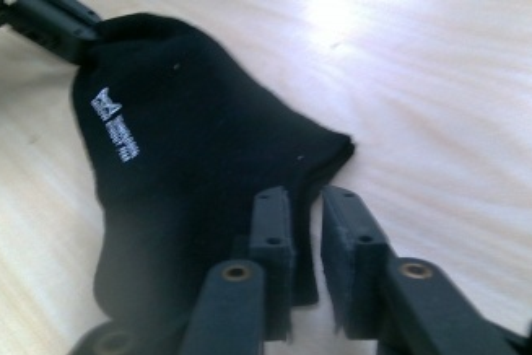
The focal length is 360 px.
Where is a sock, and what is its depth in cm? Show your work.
Position in the image: (196, 140)
Endpoints: (94, 172), (352, 145)
Span in pixels = sqrt((352 - 94)^2 + (172 - 145)^2) = 259 px
True span ≈ 11.0 cm
Distance from the camera = focal length * true span / span in pixels = 360 * 11.0 / 259 = 15.3 cm
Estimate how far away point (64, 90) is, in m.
0.200
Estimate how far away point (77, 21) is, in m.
0.185
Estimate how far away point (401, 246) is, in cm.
11.9
